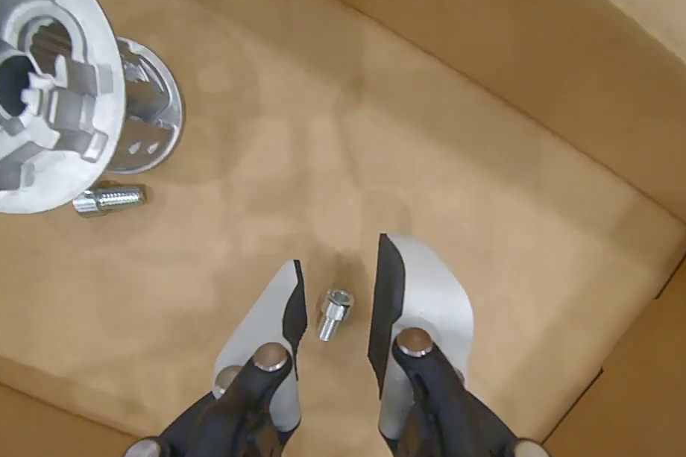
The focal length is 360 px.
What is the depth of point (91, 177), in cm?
7.9
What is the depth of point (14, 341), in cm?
14.8
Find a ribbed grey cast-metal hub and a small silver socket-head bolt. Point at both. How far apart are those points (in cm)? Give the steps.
Ribbed grey cast-metal hub: pixel (0, 84), depth ≈ 7.4 cm
Small silver socket-head bolt: pixel (336, 313), depth ≈ 14.1 cm
Offset across the image ≈ 9.6 cm
Depth offset = 14.1 − 7.4 = 6.7 cm
Straight-line distance = √(offset across the image² + depth offset²) = √(9.6² + 6.7²) = 11.7 cm
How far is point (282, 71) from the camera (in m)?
0.13
